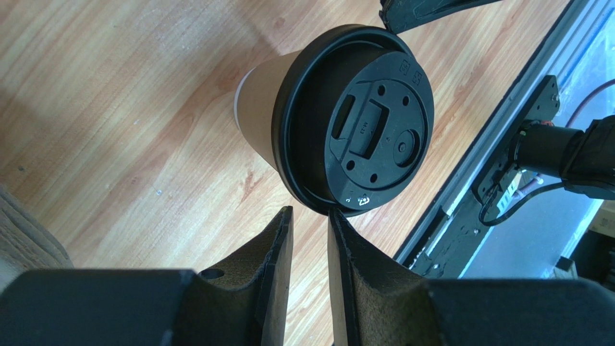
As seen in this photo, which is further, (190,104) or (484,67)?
(484,67)

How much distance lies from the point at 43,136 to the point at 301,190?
135mm

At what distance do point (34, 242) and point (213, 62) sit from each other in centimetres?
12.7

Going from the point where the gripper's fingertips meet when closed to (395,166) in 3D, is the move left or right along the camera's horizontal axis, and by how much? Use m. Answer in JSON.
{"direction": "right", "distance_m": 0.041}

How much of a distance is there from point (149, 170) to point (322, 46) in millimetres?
129

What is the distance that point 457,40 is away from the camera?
306 millimetres

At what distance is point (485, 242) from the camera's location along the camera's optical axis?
47.0 cm

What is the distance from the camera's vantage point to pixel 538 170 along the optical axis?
15.65 inches

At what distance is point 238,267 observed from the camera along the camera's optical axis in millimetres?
78

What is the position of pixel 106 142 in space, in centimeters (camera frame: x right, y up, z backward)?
(-11.4, 1.8, -17.1)

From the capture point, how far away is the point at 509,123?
1.317 feet

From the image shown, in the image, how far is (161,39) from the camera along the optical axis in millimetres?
171

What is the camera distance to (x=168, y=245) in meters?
0.21

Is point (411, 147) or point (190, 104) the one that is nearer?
point (411, 147)

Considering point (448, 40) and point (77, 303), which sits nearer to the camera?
point (77, 303)

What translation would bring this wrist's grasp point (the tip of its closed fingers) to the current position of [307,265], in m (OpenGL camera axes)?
(-0.003, -0.063, -0.135)

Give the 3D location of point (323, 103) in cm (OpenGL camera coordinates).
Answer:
(0.5, 2.8, -12.2)

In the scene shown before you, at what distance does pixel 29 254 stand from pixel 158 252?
3.88 inches

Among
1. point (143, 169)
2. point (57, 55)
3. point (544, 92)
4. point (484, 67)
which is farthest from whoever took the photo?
point (544, 92)

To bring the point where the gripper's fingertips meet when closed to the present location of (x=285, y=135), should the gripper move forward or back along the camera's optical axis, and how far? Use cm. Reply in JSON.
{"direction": "back", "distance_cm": 2.3}

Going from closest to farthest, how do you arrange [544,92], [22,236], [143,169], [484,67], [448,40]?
[22,236] → [143,169] → [448,40] → [484,67] → [544,92]

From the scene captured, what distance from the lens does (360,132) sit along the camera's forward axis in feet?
0.43

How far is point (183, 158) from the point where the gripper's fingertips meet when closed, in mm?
98

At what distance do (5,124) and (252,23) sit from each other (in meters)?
0.14

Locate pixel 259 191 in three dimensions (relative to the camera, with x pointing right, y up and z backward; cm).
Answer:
(-3.9, -1.2, -23.4)

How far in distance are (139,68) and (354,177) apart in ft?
0.43

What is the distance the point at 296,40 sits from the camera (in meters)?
0.21
